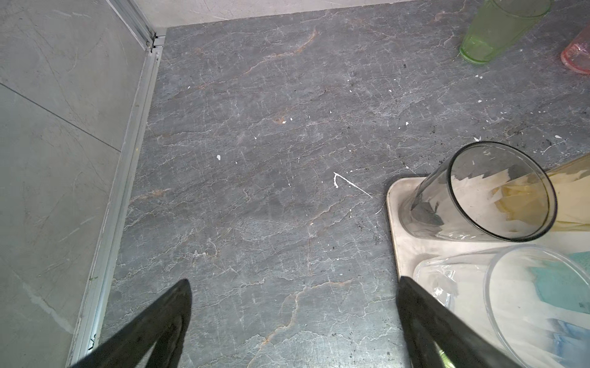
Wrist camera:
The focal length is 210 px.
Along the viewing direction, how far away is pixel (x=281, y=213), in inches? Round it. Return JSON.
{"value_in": 13}
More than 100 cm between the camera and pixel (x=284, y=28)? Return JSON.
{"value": false}
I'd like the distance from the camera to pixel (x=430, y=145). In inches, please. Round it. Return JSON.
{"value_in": 14}
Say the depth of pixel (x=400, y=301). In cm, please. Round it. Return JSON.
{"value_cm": 9}
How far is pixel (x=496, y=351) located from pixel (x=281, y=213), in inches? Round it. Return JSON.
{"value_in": 11}
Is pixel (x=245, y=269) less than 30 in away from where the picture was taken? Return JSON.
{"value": true}
